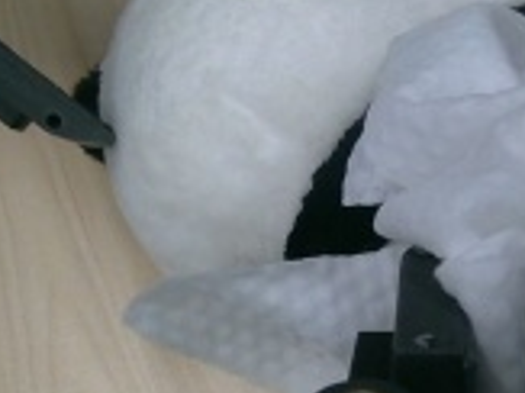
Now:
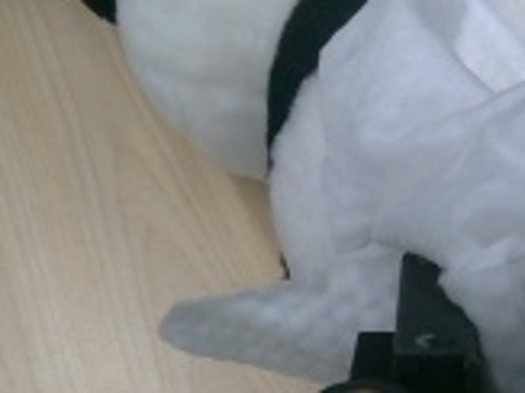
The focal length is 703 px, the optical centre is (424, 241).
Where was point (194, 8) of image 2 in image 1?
moved
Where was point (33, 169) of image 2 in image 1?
out of view
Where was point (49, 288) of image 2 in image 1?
out of view
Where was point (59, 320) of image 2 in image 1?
out of view
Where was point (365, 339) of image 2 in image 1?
on the gripper
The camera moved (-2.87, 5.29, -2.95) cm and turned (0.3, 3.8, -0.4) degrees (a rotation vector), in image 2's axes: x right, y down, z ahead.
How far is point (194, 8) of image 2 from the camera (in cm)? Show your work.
Match in image 1: it moved, so can't triangulate
Depth: about 17.5 cm
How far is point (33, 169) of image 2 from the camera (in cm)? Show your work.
Match in image 1: out of view, so can't triangulate
Depth: about 25.3 cm
